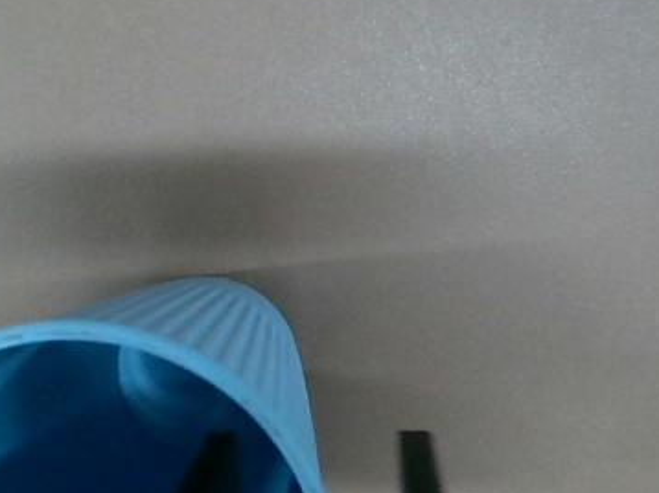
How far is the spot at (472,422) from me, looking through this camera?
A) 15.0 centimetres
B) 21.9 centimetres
B)
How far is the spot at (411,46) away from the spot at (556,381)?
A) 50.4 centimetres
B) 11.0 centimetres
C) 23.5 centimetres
B)
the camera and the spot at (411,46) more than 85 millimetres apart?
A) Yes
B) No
A)
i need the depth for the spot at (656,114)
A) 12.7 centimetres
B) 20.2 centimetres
B)
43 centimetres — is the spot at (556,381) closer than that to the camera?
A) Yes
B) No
A)
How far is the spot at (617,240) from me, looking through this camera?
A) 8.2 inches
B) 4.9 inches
A)
